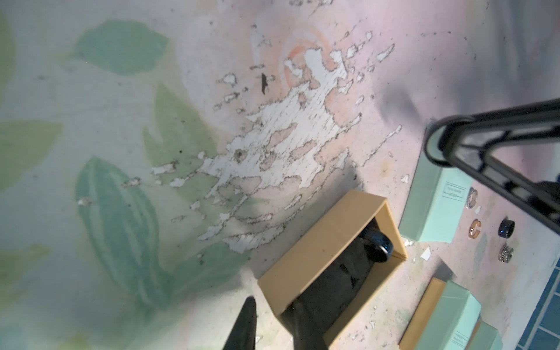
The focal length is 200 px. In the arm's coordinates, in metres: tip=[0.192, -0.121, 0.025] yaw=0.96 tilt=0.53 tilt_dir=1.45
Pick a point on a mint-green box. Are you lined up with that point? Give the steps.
Mint-green box: pixel (440, 187)
Where the gripper would land: (273, 298)
Error right in the image ~ 0.128 m
Error up in the image ~ 0.039 m
Image right, in the arm's axes = (cos(yaw), sin(yaw)) = (cos(0.96), sin(0.96)) = (0.574, 0.819)
Image up, in the arm's axes = (-sin(yaw), cos(yaw)) = (-0.819, 0.574)
Move = error right * image right + error up * image up = 0.128 * (0.574, 0.819) + 0.039 * (-0.819, 0.574) = (0.042, 0.127) m
Target = tip + move = (0.192, -0.121) + (0.042, 0.127) = (0.234, 0.006) m
Length of the move = sqrt(0.042**2 + 0.127**2) = 0.134 m
Lined up (within 0.02 m)? 0.134 >= 0.02, so no
